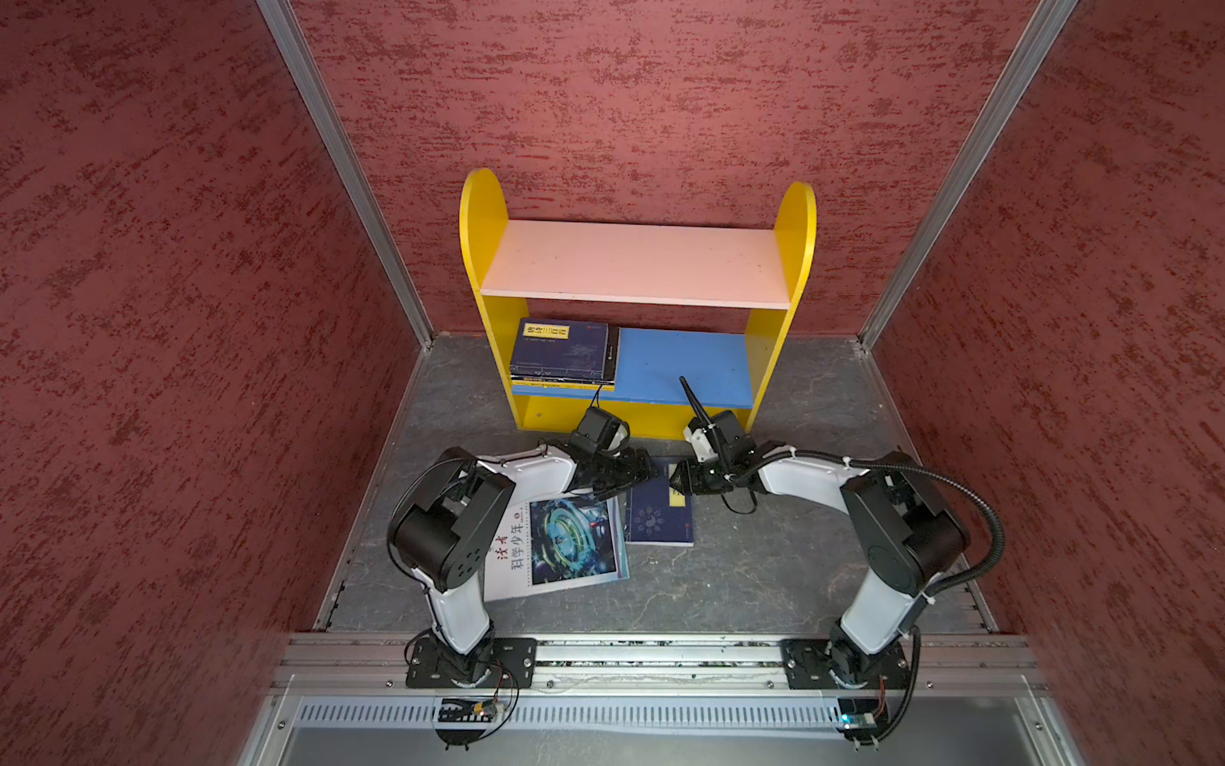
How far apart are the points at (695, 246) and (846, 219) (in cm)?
43.2
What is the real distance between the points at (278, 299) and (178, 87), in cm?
28.9
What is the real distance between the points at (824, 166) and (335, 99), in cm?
93.4
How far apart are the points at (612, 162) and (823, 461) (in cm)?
68.3
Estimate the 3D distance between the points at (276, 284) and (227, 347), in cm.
14.1
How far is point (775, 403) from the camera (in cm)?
111.0
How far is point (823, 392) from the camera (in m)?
1.143
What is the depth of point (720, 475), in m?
0.814
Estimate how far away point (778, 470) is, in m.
0.658
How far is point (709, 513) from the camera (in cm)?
92.6
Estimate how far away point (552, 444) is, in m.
0.708
